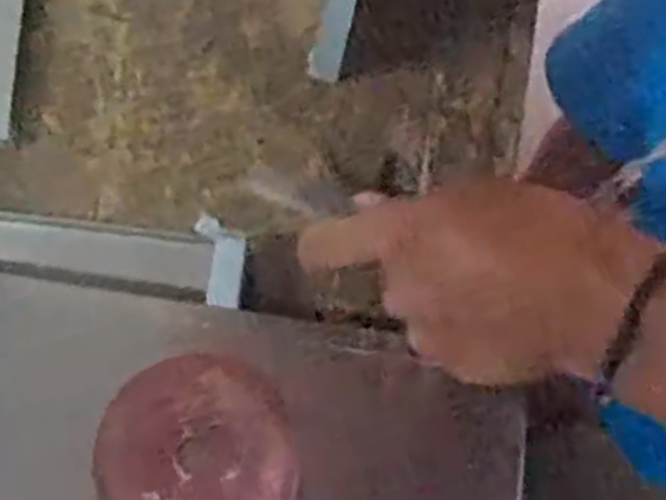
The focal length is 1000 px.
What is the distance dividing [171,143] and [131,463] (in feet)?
0.569

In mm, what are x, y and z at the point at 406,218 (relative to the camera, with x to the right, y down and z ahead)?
(30, -13, 414)

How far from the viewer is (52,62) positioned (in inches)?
21.17

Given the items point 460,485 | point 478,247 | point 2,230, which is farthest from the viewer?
point 460,485

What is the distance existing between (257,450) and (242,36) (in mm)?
226

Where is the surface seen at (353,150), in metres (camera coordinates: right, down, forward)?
(0.011, -0.054, 0.536)

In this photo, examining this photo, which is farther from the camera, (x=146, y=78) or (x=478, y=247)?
(x=146, y=78)

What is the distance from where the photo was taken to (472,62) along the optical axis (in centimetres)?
54.2

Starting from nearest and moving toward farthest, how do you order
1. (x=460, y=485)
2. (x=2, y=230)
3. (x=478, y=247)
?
(x=478, y=247)
(x=2, y=230)
(x=460, y=485)

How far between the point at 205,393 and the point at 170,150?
14.1 cm

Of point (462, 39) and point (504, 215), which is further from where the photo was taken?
point (462, 39)

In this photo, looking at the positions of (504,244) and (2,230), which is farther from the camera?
(2,230)

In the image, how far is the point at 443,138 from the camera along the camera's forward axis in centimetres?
53.7

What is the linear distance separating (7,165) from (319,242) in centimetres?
19.5

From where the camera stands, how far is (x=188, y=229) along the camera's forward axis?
51.8cm

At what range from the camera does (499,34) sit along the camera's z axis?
1.787ft

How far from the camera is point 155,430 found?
0.450 m

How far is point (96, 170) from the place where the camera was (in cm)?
52.4

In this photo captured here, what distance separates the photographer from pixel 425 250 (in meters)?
0.401

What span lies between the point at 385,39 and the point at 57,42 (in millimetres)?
180

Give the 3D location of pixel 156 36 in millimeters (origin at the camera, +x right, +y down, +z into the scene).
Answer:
(-98, -119, 545)

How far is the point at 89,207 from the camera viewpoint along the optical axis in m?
0.519

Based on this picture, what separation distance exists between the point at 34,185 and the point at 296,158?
0.457ft
